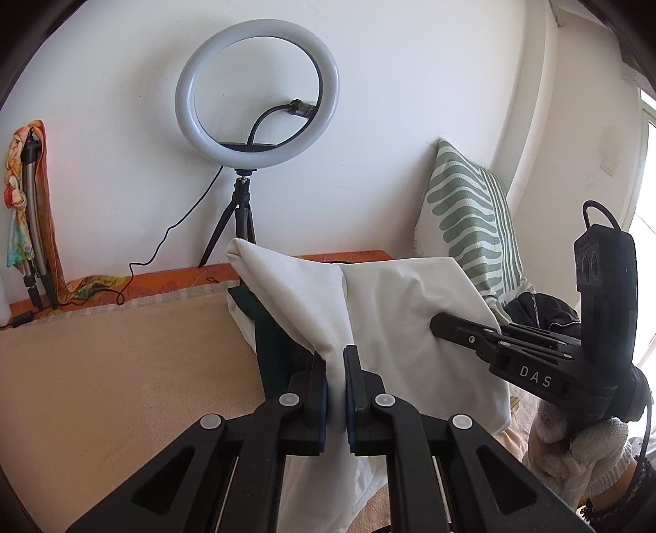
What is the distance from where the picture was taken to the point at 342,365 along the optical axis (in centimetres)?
10.1

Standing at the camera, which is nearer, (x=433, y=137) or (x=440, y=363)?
(x=440, y=363)

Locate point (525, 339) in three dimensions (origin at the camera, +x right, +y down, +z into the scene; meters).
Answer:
(0.154, 0.044, 0.152)

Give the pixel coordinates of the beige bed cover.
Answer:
[122, 376]

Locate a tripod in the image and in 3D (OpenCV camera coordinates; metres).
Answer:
[242,196], at (-0.153, -0.148, 0.394)

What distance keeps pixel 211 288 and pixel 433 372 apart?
0.390 m

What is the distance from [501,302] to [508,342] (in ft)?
2.699

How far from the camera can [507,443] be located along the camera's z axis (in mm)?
273

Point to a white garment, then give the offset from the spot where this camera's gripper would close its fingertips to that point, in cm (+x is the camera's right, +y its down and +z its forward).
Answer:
(393,311), offset (4.8, -1.3, 5.8)

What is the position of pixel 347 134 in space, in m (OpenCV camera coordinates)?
(0.035, -0.331, 0.489)

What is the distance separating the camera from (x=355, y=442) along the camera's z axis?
0.065 m

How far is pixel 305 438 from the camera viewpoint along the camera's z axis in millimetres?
65

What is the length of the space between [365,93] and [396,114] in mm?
116

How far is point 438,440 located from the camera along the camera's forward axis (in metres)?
0.061

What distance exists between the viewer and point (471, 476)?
1.59 inches

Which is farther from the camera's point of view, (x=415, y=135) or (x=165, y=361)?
(x=415, y=135)

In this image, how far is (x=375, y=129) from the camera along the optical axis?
518 millimetres

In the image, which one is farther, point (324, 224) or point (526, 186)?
point (526, 186)

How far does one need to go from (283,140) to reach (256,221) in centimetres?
17.8

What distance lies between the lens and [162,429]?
0.655ft

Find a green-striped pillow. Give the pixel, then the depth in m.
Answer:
(468, 213), 0.631 m
